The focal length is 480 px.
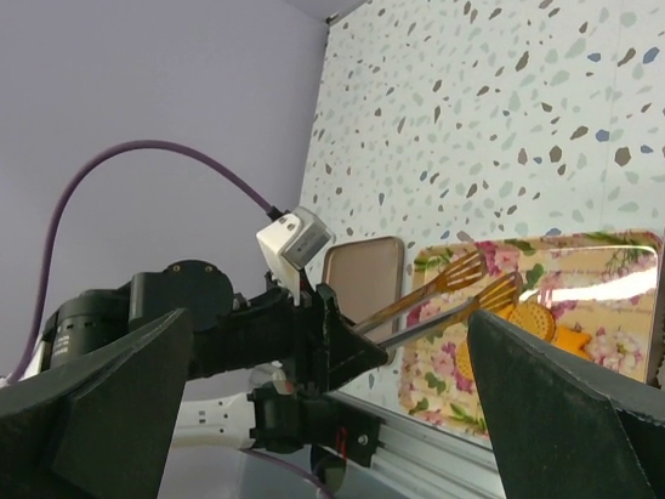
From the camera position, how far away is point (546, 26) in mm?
559

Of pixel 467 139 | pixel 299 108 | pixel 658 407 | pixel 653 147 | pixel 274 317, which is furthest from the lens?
pixel 299 108

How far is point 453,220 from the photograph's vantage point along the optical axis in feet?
2.012

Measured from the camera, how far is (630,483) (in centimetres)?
6.6

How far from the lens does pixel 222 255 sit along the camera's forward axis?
3.031ft

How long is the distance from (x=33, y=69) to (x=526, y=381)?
88.2 centimetres

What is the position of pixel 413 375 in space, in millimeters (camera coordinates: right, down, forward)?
(104, 162, 608)

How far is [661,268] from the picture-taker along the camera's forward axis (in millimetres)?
366

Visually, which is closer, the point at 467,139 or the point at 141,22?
the point at 467,139

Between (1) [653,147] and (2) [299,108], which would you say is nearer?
(1) [653,147]

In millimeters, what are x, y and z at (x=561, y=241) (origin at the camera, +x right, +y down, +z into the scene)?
(229, -8, 475)

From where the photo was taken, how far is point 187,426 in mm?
575

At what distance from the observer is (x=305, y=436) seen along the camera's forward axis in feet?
2.153

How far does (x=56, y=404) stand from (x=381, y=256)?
2.111 feet

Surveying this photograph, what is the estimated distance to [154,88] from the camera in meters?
0.857

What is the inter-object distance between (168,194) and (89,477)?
32.78 inches

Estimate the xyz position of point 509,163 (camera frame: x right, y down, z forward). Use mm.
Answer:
(207, -101, 562)

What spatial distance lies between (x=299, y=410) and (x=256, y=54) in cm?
70.7

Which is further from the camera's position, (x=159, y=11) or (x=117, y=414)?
(x=159, y=11)

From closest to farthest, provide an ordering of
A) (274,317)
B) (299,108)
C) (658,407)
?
(658,407)
(274,317)
(299,108)

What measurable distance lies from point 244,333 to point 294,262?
69 millimetres

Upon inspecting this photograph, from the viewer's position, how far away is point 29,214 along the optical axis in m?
0.743

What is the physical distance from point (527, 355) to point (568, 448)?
0.023 metres
